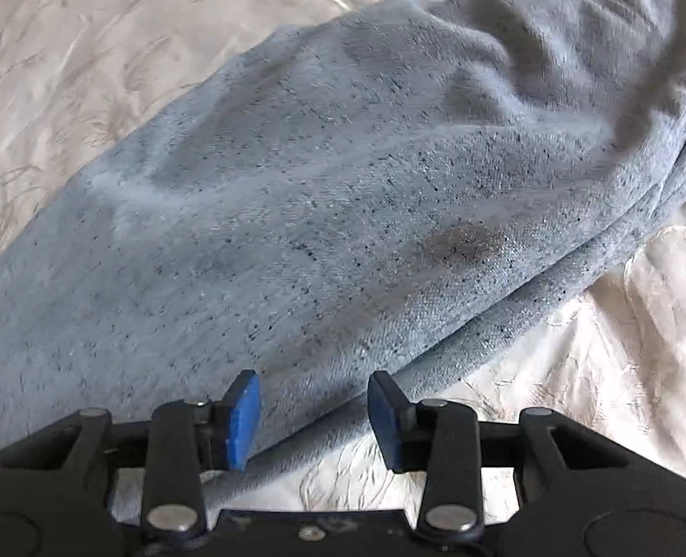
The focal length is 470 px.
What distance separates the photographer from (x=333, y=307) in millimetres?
154

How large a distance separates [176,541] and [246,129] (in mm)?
173

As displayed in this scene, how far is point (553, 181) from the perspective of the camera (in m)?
0.162

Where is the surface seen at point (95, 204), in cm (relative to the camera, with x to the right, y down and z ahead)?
(-10.8, -3.2, 18.7)

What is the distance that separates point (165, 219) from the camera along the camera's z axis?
180mm

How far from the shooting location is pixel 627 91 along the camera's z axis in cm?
17.9

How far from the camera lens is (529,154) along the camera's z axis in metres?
0.166

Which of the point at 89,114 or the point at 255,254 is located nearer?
the point at 255,254

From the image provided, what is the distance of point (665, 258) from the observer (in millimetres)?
173

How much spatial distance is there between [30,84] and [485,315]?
0.441 meters

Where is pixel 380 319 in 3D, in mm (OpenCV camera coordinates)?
(12, 13, 148)

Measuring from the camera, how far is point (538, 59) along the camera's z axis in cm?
19.2

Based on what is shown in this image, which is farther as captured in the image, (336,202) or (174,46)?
(174,46)

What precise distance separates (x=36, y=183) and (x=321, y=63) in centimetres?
23.3

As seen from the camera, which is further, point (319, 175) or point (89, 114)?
point (89, 114)

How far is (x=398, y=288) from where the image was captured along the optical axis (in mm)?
153

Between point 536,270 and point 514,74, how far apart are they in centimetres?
10.0

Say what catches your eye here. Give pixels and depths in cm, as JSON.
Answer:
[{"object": "bed", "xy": [59, 59], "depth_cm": 35.7}]
